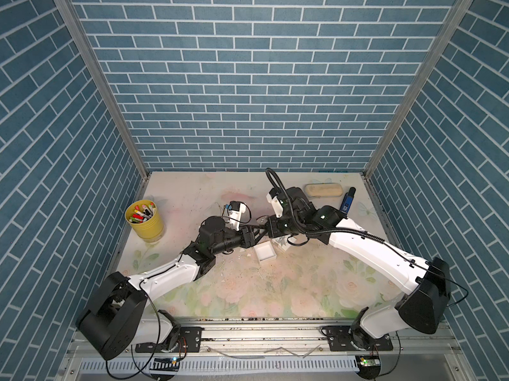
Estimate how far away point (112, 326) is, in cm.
41.7
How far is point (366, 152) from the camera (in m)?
1.176
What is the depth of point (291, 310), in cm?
81.3
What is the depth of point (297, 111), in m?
1.000
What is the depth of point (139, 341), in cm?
53.8
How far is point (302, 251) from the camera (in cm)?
96.2
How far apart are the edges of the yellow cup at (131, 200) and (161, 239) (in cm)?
19.3
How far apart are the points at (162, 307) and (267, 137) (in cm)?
82.0
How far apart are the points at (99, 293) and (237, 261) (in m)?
0.543
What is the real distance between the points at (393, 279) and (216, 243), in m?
0.427
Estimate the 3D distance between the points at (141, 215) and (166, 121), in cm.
42.9
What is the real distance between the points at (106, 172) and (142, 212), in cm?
21.5
